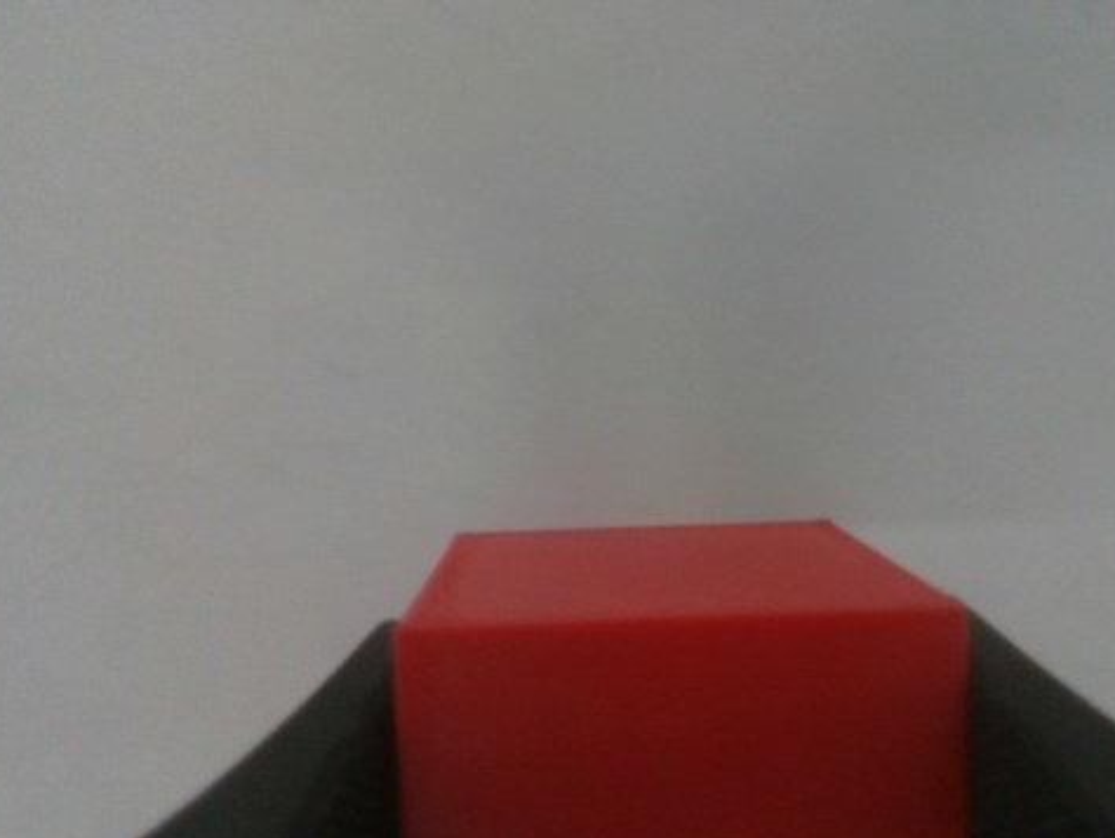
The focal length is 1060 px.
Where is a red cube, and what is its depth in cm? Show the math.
Location: (680, 683)
Edges: (398, 684), (965, 684)
Span in the image = 965 - 398 = 567 px
Real span ~ 5.4 cm
Distance = focal length * real span / span in the image = 1060 * 5.4 / 567 = 10.1 cm
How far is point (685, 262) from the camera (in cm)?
18.2
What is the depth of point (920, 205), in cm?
18.4
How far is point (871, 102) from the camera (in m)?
0.18
